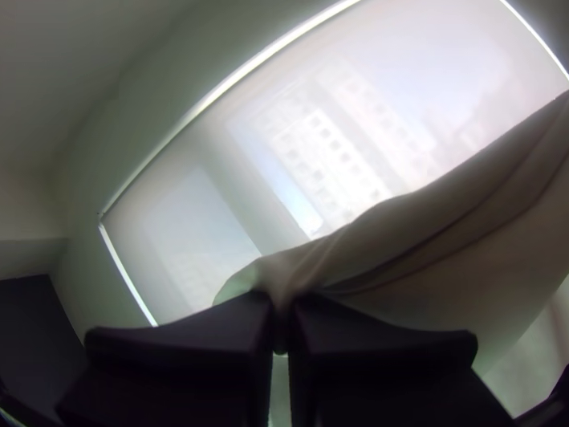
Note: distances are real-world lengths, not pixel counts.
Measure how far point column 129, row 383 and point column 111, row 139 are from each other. approximately 46.4 inches
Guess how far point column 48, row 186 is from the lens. approximately 39.7 inches
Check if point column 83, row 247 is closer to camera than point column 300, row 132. no
